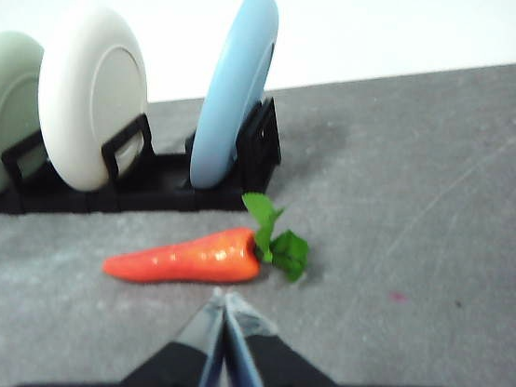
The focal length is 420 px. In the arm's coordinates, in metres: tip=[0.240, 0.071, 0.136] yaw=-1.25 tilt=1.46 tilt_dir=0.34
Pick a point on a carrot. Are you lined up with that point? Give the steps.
Carrot: at (185, 261)
Spot straight below the gripper: below the image
Offset right in the image ≈ -0.044 m
Offset up in the image ≈ 0.172 m
Image right, in the arm's axes = (cos(yaw), sin(yaw)) = (cos(-1.25), sin(-1.25)) = (0.315, -0.949)
Image up, in the arm's axes = (-sin(yaw), cos(yaw)) = (0.949, 0.315)
Move = offset right × image right + offset up × image up = -0.044 × (0.315, -0.949) + 0.172 × (0.949, 0.315) = (0.149, 0.096) m
New position = tip + move = (0.240, 0.071) + (0.149, 0.096) = (0.389, 0.167) m
Distance to move = √(0.149² + 0.096²) = 0.177 m
Lined up (within 0.02 m)? 0.177 ≥ 0.02, so no
